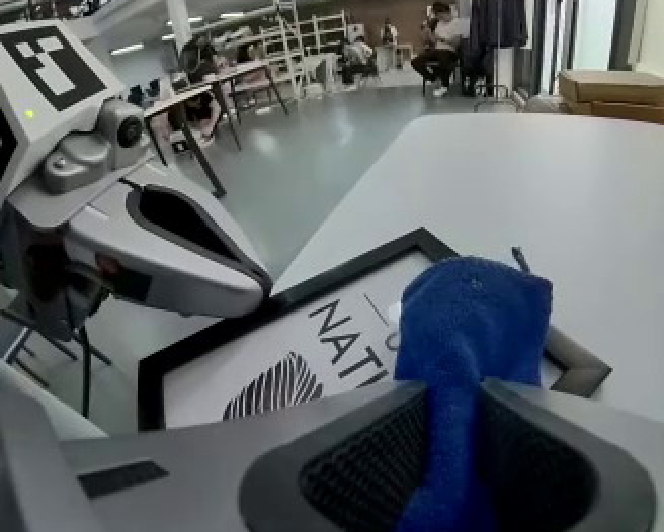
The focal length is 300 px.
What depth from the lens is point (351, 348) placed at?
161 millimetres

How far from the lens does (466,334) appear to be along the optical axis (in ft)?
0.344

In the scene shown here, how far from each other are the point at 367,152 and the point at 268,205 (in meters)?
0.944

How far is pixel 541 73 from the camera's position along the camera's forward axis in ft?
6.605

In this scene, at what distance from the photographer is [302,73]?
4.707 m

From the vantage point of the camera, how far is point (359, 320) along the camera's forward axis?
172 mm

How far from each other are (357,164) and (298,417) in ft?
7.905

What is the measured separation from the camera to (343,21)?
4294 millimetres

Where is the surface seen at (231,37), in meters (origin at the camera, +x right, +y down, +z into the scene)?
(-1.985, -3.699, 4.621)

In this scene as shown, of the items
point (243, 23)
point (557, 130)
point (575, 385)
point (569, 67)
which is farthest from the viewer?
point (243, 23)

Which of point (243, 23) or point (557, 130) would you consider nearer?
point (557, 130)

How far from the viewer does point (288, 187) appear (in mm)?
2308

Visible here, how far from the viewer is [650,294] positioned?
0.391ft

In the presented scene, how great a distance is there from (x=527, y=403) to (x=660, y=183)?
1.092ft

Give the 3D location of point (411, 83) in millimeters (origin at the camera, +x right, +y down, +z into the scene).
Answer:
(1064, -2825, 4150)

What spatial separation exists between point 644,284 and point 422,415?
170 millimetres

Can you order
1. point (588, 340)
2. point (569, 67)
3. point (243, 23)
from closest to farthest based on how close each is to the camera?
point (588, 340) < point (569, 67) < point (243, 23)

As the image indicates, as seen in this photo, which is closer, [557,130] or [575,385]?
[575,385]

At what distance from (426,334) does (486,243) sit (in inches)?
4.86

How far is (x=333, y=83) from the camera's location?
4.674m

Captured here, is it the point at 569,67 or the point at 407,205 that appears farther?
the point at 569,67

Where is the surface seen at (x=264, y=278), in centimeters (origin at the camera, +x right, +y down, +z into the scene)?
(-3.9, 0.7, 18.5)

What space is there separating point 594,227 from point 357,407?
226mm
